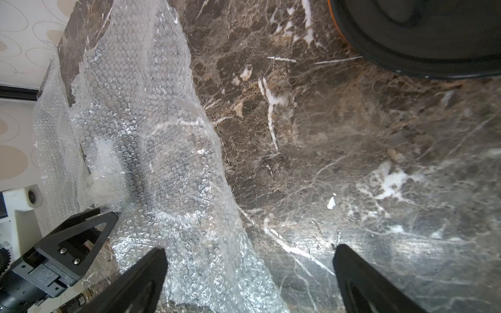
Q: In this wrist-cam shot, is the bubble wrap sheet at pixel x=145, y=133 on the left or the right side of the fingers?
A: Left
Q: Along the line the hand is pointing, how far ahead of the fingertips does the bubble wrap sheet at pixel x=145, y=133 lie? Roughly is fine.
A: 21 cm
